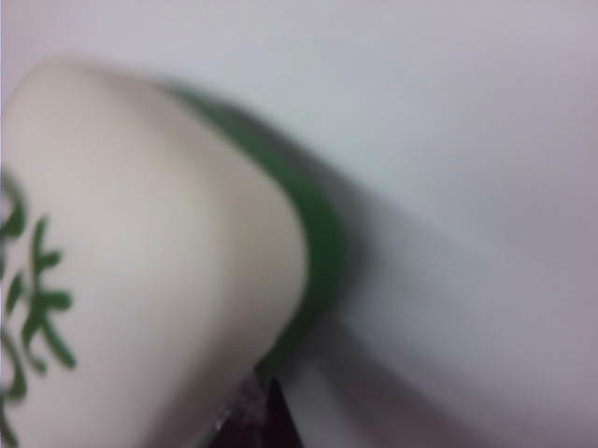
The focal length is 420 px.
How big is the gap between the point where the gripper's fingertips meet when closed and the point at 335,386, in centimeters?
4.2

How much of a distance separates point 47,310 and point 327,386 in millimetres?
81

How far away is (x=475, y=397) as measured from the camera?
0.11 meters

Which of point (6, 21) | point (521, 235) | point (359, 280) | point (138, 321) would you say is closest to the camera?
point (138, 321)

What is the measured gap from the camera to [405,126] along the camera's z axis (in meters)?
0.11

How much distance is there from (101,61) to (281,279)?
13.0cm

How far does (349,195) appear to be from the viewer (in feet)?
0.40

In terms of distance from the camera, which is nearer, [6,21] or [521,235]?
[521,235]

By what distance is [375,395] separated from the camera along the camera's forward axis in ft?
0.41

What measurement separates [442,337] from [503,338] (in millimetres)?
15

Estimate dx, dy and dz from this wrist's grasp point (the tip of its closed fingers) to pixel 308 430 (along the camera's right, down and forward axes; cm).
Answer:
(1.0, 3.0, 4.1)

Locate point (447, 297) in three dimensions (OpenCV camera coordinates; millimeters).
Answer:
(38, 20, 113)

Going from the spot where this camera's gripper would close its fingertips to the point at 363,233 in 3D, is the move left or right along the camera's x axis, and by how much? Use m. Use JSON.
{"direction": "right", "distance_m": 0.026}

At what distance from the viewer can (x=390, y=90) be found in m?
0.12

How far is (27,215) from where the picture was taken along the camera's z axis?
0.299ft

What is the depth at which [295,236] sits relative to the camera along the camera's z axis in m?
0.10

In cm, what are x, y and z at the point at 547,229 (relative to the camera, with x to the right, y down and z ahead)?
(5.7, 0.2, 10.0)

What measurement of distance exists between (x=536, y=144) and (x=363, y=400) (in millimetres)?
84

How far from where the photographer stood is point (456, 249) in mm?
111

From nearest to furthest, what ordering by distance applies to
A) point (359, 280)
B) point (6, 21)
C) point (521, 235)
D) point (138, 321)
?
point (138, 321) → point (521, 235) → point (359, 280) → point (6, 21)

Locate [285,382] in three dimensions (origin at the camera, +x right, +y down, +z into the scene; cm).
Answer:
(-0.6, 5.2, 14.0)

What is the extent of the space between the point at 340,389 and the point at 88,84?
107 mm

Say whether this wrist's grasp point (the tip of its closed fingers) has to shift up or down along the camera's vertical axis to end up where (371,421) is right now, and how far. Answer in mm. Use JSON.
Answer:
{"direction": "down", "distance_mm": 22}

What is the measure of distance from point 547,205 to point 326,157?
2.30 inches

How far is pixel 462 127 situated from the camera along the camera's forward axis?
0.11 metres

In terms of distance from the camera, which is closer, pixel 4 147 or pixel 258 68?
pixel 4 147

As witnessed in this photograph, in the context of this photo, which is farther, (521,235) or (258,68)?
(258,68)
